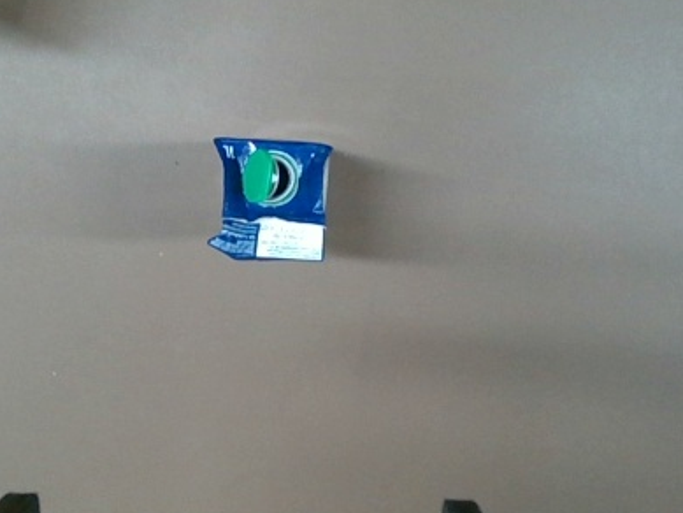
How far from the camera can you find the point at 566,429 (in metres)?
0.644

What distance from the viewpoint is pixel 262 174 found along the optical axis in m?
0.389

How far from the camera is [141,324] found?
0.608 metres

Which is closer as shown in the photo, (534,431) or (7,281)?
(7,281)

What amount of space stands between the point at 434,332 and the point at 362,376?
7.7 cm

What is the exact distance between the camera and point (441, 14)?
22.96 inches

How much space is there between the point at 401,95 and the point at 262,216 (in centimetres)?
24.1

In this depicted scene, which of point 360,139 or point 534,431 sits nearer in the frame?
point 360,139

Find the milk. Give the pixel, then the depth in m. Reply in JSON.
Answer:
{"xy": [273, 201], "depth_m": 0.402}

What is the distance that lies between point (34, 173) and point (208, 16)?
0.204 meters

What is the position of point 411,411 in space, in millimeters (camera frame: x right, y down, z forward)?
(64, 144, 634)

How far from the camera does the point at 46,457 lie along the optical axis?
2.042 feet

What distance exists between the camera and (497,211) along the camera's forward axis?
0.610m

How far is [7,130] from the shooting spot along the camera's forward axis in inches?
22.69

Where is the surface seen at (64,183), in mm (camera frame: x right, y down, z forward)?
(-246, -65, 586)

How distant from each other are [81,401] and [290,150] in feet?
1.190

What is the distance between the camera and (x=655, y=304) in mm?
631
